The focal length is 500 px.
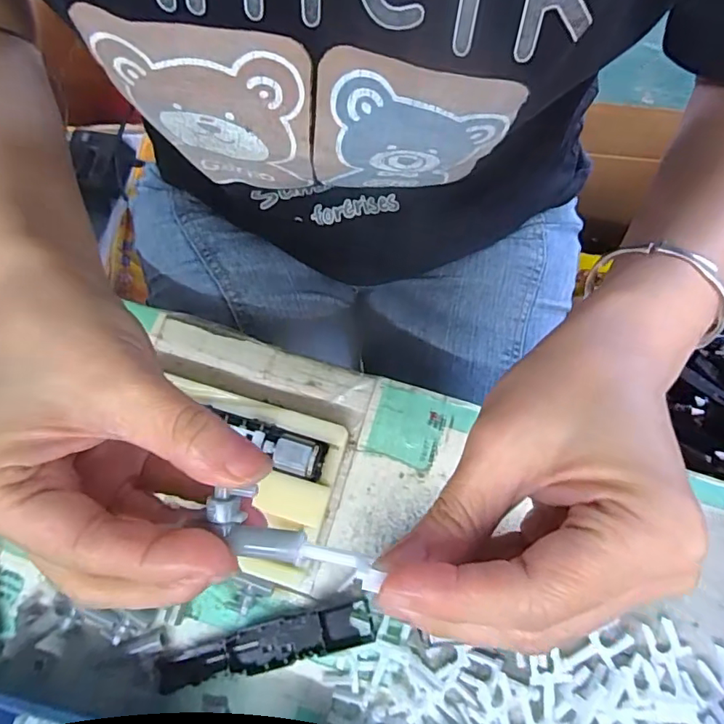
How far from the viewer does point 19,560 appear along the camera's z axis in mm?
293

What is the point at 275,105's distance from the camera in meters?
0.202

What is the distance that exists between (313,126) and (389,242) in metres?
0.322

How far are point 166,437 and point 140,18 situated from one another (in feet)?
0.479

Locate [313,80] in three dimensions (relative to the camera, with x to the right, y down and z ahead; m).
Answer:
(-0.019, -0.110, 0.196)

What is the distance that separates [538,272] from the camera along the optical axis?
393 mm

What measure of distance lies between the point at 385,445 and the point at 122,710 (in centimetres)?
20.1

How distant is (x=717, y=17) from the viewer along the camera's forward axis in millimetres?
192

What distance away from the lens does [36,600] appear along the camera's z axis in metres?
0.285

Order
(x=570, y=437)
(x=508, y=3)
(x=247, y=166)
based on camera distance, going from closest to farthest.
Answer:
1. (x=570, y=437)
2. (x=508, y=3)
3. (x=247, y=166)

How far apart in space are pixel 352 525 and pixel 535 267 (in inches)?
9.53

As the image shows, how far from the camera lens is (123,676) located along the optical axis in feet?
0.908

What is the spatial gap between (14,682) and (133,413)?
241 mm

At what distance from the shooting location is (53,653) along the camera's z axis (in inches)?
11.16

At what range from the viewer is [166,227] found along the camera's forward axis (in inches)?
15.34

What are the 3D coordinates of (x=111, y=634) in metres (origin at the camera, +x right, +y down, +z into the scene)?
(-0.136, 0.149, 0.275)

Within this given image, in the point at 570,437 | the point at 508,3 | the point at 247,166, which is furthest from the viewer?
the point at 247,166

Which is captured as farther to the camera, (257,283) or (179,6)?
(257,283)

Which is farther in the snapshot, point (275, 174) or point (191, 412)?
point (275, 174)

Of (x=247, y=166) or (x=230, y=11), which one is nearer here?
(x=230, y=11)

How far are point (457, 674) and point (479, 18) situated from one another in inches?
11.83

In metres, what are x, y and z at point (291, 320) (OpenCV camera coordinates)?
(-0.052, -0.030, 0.367)

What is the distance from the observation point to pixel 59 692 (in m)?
0.275
